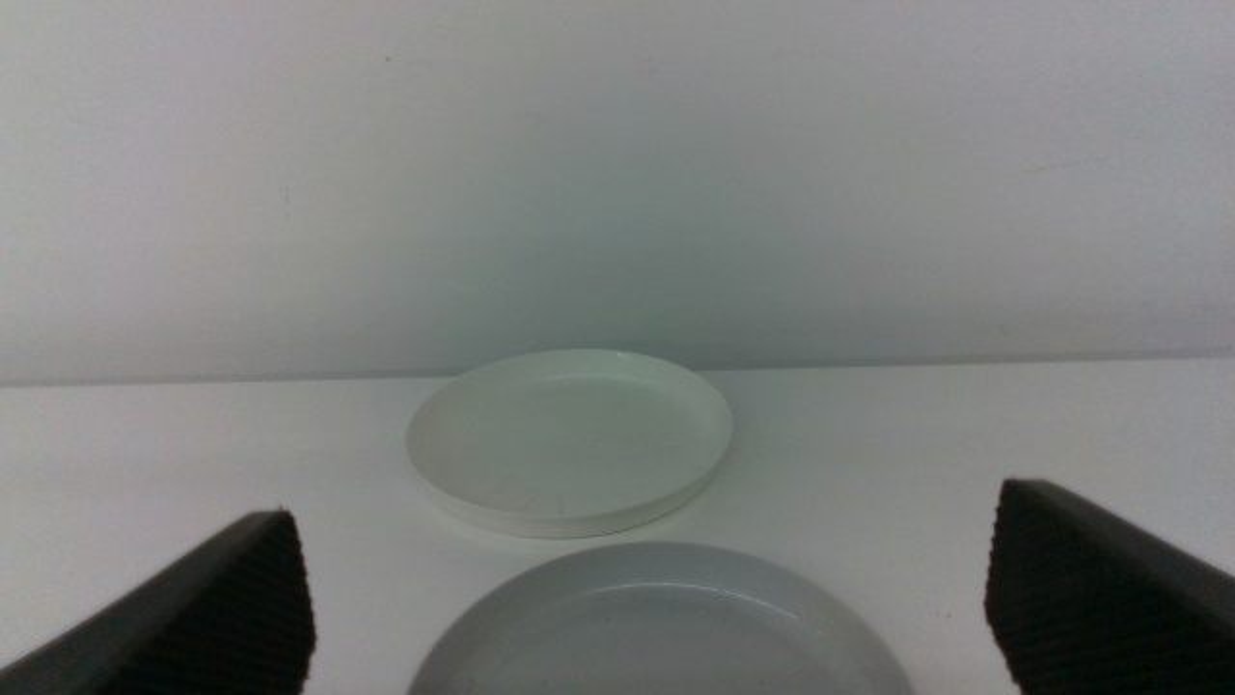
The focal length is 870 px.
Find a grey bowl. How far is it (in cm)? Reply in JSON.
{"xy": [657, 622], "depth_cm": 36.9}
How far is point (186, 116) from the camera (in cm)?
58.4
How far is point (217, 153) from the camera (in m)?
0.596
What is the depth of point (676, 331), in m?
0.660
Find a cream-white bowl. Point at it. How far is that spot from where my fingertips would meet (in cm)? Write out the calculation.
Where the fingertips would meet: pixel (658, 587), depth ~ 11.9 cm
Cream-white bowl: pixel (572, 464), depth ~ 49.3 cm
Forward = object depth - fingertip depth = 49.3 - 11.9 = 37.4 cm
Right of the fingertips ~ -2.6 cm
Down from the fingertips ~ 3.2 cm
Total distance = sqrt(forward**2 + right**2 + down**2) = sqrt(37.4**2 + (-2.6)**2 + 3.2**2) = 37.6 cm
